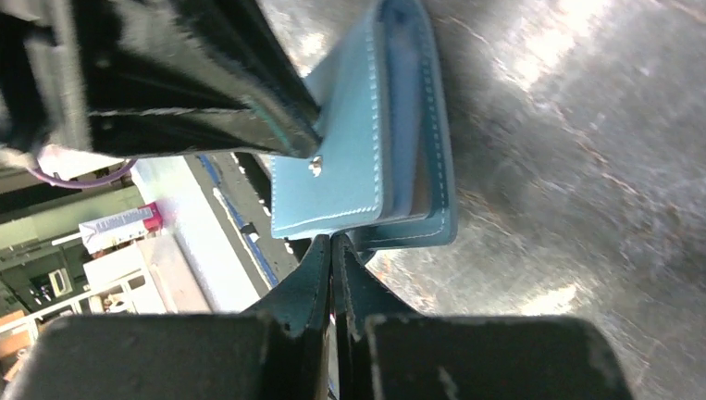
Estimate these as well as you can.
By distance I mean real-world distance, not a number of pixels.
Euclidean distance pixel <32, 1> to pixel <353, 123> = 0.087 m
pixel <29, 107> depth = 0.104 m
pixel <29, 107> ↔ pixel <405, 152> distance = 0.106 m
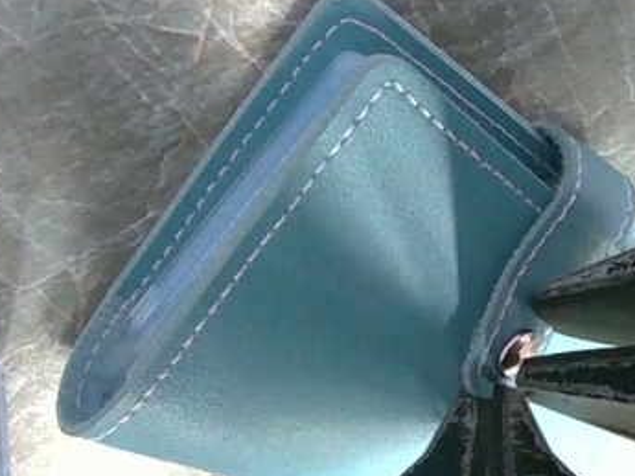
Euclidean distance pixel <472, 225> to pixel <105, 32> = 0.057 m
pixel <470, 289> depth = 0.132 m
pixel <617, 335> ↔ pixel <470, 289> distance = 0.026 m
